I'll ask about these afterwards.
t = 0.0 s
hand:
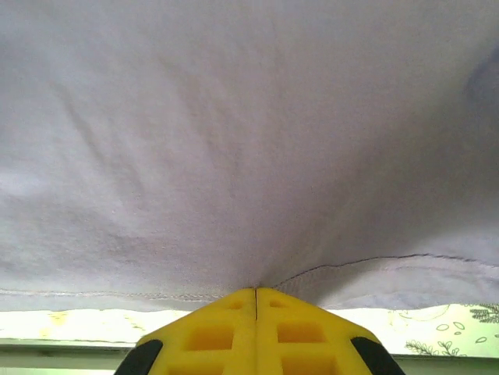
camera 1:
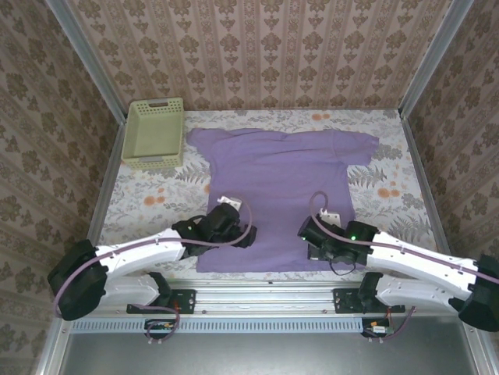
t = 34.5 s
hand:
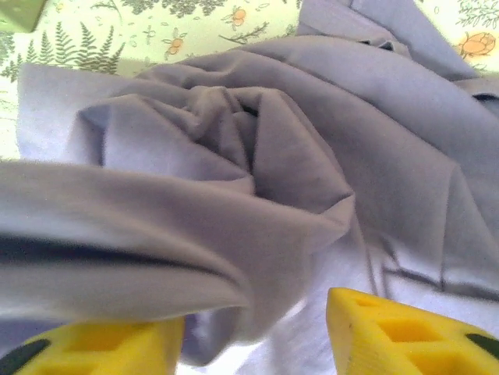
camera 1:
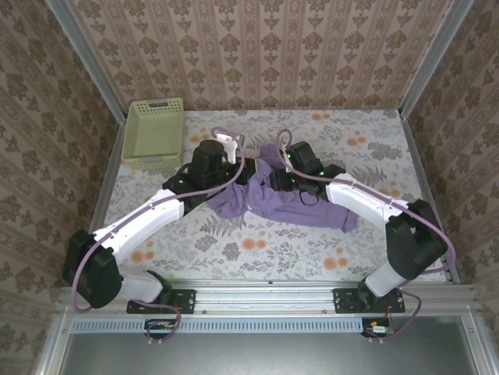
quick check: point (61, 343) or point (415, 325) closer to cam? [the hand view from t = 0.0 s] I'd say point (415, 325).
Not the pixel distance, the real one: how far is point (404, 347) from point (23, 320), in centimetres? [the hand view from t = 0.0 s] Estimated: 24.4 cm.
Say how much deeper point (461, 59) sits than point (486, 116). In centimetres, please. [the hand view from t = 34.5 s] Point (461, 59) is 3.9 cm farther back.
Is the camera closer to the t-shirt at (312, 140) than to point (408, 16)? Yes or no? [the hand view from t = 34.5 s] Yes.
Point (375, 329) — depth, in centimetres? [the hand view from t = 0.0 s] Somewhere near 17.5 cm.
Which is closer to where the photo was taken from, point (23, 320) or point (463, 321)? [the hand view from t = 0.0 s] It looks like point (463, 321) is nearer.
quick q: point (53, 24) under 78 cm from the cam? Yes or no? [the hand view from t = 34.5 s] Yes.
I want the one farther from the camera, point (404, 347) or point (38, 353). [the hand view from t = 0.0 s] Point (38, 353) is the farther one.
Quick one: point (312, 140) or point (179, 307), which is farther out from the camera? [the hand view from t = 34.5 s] Point (312, 140) is further.
